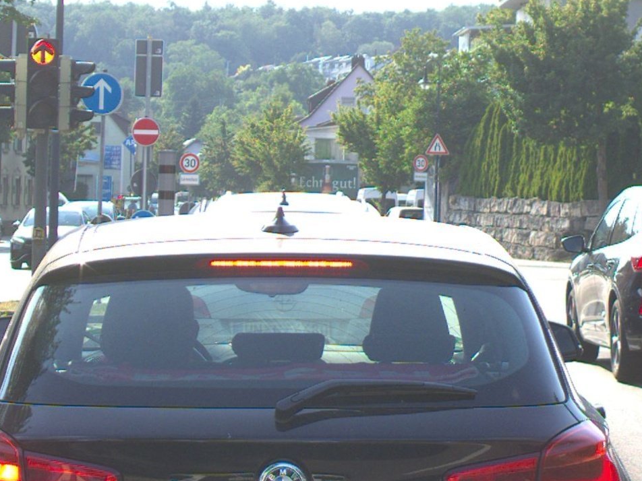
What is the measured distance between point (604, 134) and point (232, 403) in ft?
188

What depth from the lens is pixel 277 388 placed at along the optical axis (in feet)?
17.4

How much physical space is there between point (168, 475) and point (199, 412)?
0.53 ft

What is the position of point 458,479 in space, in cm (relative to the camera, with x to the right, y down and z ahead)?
(29, 51, 492)

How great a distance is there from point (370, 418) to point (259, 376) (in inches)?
22.3

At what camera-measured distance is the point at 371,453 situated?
4.88 metres

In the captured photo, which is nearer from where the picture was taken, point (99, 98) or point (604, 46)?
point (99, 98)

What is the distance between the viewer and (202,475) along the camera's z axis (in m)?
4.90

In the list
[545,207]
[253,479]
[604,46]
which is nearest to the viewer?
[253,479]

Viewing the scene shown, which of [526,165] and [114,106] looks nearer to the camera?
[114,106]

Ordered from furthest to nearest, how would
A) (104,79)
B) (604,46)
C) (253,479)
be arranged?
(604,46) → (104,79) → (253,479)

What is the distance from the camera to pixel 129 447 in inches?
196

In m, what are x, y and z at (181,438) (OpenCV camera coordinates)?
(-0.30, 0.42, 4.96)

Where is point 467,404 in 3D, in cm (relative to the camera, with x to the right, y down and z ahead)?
(33, 37, 526)

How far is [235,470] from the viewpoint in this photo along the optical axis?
4.85 m

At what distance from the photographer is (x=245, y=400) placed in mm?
5124

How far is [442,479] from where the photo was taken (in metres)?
4.91

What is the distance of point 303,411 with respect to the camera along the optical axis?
4.93m

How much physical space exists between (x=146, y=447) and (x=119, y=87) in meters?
28.0

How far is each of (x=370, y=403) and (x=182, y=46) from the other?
45.6 meters

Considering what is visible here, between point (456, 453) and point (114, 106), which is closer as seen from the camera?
point (456, 453)

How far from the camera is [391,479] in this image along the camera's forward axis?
488cm

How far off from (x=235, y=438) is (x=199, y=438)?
9cm
